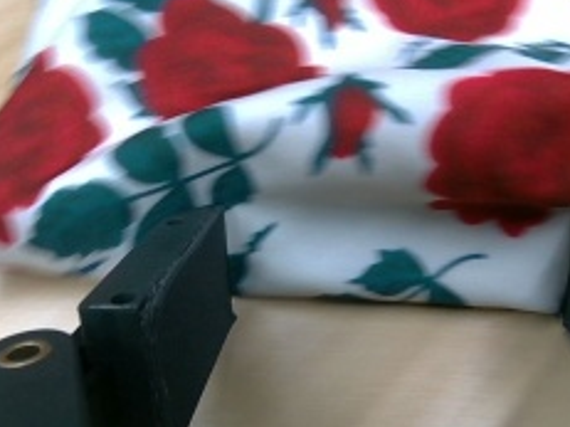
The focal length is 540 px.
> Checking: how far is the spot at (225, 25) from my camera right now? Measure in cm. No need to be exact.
11 cm or so.
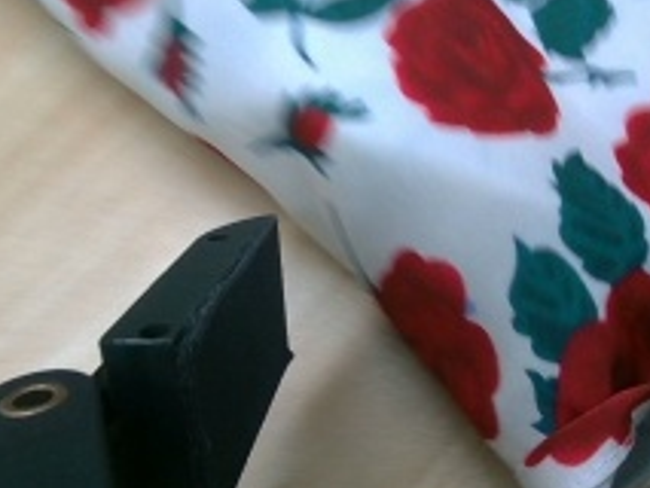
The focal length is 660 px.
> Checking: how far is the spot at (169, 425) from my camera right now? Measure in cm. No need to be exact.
7 cm or so.
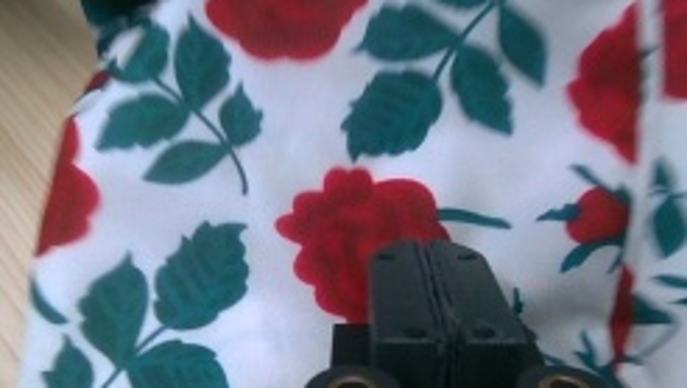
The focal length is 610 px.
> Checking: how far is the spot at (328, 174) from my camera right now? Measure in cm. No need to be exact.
14 cm or so.
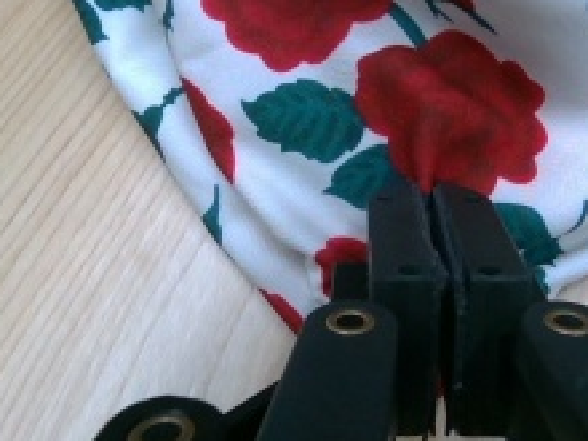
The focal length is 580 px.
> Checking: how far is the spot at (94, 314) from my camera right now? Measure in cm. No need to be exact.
12 cm or so.
